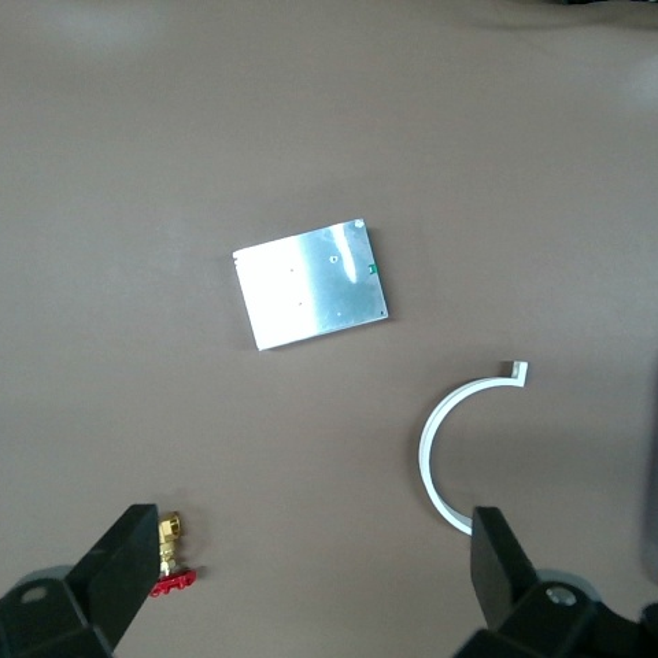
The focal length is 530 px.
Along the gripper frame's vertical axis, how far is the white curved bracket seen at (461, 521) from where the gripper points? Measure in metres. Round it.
down 0.16 metres
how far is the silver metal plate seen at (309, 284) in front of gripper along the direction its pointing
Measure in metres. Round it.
~0.36 metres
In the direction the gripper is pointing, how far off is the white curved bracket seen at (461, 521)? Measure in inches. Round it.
~14 inches
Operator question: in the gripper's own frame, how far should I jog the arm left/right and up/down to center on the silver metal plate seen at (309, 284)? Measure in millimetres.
left 28 millimetres and up 80 millimetres
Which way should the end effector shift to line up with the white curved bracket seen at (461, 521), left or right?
right
